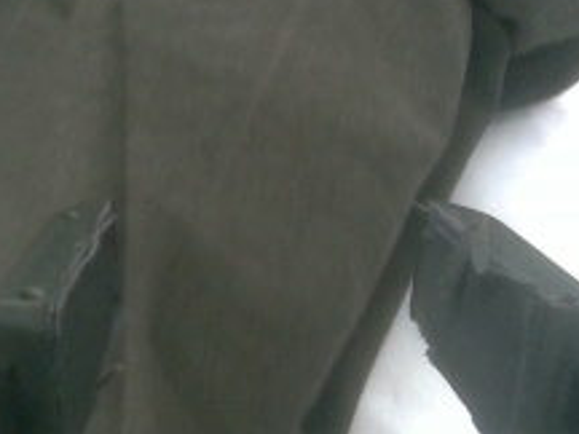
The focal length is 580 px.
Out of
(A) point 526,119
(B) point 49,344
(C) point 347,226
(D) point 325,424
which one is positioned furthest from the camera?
(A) point 526,119

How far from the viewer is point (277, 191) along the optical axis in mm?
118

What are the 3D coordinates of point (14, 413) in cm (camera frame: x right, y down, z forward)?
(-3.3, 2.4, 6.7)

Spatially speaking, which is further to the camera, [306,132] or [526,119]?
[526,119]

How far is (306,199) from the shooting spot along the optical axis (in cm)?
11.8

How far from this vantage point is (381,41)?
0.425ft

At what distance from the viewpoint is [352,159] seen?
11.9 centimetres

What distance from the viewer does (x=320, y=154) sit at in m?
0.119

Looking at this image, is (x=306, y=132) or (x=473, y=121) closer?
(x=306, y=132)

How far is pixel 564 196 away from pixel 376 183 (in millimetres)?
107

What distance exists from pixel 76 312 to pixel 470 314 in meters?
0.054

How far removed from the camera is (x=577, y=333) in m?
0.074

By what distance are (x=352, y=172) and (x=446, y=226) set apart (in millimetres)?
29

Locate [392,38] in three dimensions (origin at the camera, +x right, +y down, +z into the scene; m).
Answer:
(0.022, -0.039, 0.130)

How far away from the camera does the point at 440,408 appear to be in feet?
0.573

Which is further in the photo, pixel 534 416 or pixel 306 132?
pixel 306 132

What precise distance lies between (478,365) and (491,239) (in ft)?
0.060

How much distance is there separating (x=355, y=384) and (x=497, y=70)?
97 mm

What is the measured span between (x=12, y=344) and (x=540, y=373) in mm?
63

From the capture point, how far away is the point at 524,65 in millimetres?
188

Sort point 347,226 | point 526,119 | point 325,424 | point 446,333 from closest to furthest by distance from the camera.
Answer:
point 446,333 → point 347,226 → point 325,424 → point 526,119

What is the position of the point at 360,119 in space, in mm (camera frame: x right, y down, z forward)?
(14, -20, 121)

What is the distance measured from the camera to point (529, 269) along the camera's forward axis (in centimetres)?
8.2
